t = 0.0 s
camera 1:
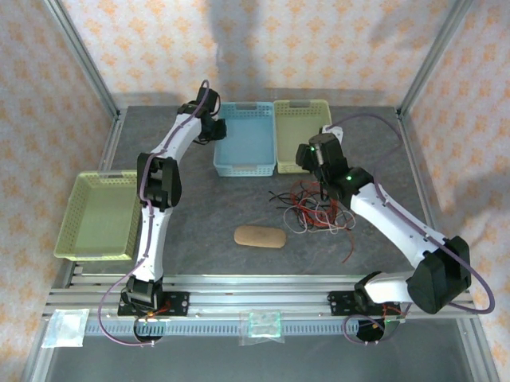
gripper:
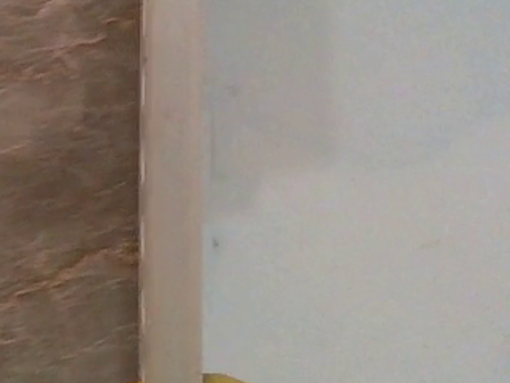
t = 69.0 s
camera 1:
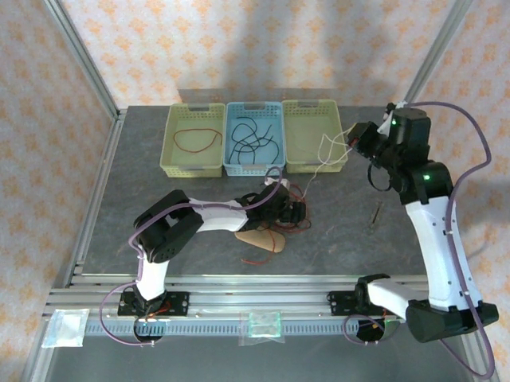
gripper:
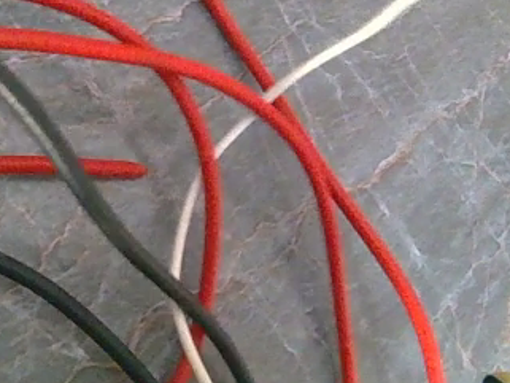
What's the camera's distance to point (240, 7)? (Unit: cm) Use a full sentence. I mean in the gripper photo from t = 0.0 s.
Looking through the camera, point (240, 7) is about 14.7 cm away.
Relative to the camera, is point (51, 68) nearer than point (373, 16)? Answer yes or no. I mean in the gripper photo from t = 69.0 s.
Yes.
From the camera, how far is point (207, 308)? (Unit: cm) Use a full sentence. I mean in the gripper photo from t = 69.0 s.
The depth of point (207, 308) is 12.1 cm.
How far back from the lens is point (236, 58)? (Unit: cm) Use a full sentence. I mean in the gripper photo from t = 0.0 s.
The depth of point (236, 58) is 14.7 cm.
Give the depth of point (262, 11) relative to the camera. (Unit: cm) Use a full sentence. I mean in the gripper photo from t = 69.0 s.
The camera's distance to point (262, 11) comes out to 14.6 cm.
